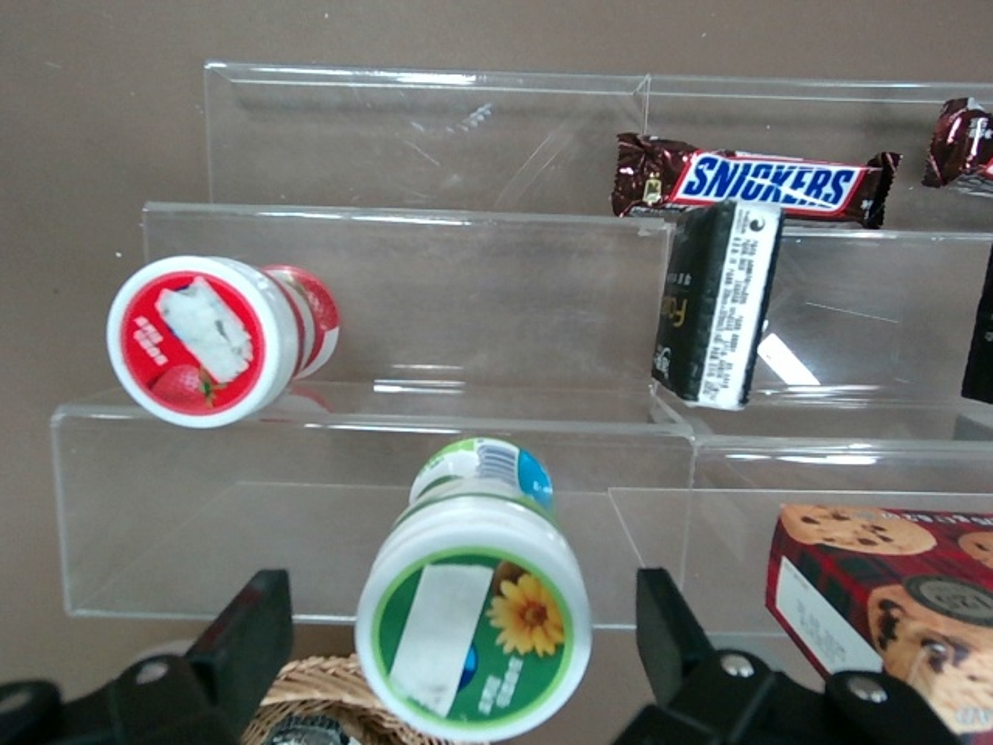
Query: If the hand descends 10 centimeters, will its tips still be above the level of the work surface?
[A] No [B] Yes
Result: B
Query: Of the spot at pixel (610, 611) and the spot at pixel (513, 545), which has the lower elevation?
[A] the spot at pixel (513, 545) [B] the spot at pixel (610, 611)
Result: B
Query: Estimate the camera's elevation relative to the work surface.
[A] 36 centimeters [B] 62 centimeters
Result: A
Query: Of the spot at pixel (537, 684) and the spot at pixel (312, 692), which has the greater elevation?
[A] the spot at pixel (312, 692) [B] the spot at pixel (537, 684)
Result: B
